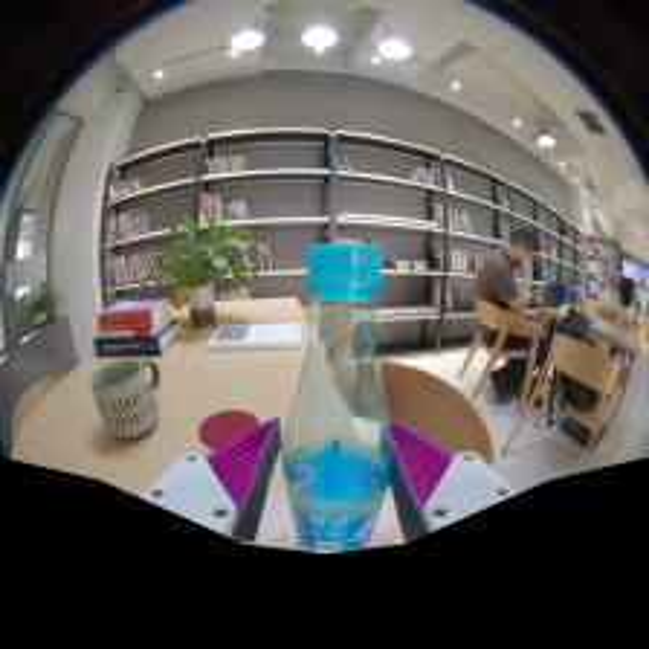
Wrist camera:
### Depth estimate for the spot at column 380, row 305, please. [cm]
242.6 cm.

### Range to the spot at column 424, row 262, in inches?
86.2 in.

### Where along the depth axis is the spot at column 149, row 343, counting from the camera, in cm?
52.3 cm.

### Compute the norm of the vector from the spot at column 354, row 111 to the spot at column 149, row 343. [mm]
2666 mm.

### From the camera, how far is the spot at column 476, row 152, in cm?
213.4 cm.

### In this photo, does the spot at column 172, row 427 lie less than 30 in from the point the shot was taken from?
Yes.

